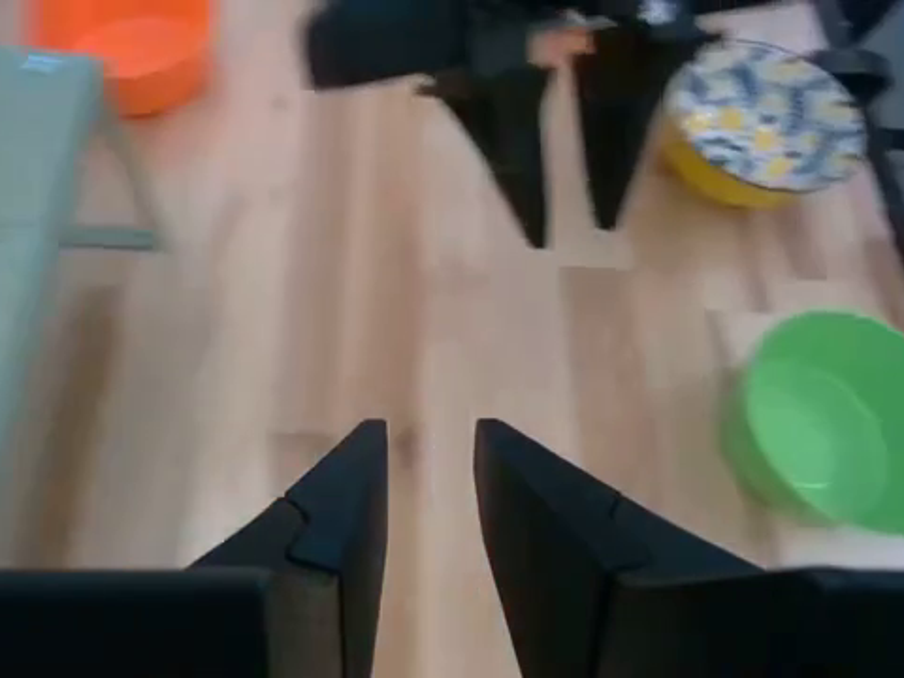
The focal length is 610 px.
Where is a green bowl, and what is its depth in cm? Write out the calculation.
Position in the image: (850, 434)
Edges: (838, 522), (873, 320)
Apparent size = √((873 − 838)² + (522 − 320)²) = 205 px
Physical size ≈ 11.1 cm
Depth = focal length × physical size / apparent size = 610 × 11.1 / 205 = 33.0 cm
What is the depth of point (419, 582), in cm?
30.6
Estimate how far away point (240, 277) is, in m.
0.368
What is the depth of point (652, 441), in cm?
34.0
